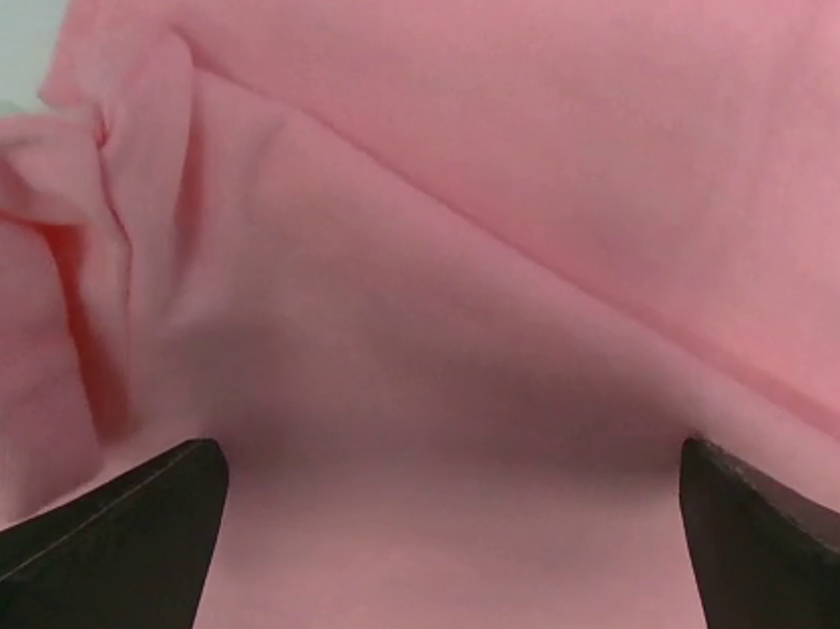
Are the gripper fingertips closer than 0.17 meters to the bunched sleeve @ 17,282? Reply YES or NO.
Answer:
YES.
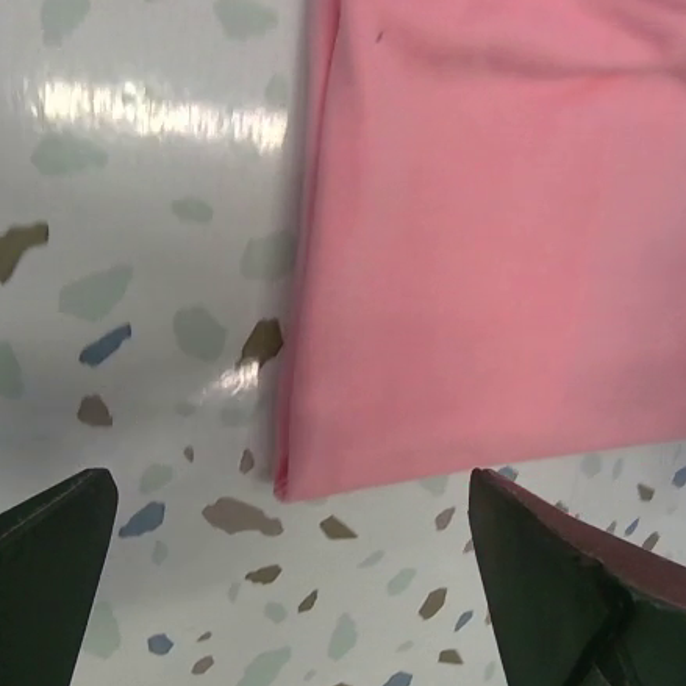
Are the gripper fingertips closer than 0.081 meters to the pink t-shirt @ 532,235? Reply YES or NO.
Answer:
NO.
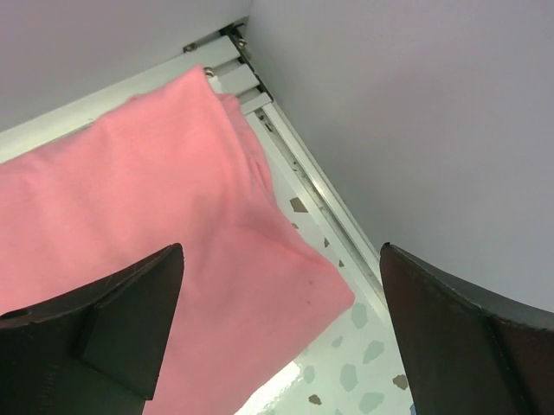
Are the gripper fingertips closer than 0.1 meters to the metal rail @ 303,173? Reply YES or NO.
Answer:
NO.
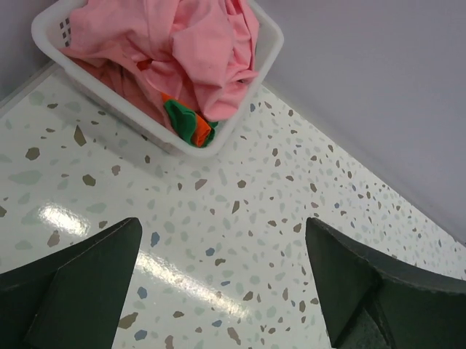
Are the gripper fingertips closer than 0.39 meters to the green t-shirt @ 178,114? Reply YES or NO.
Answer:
YES.
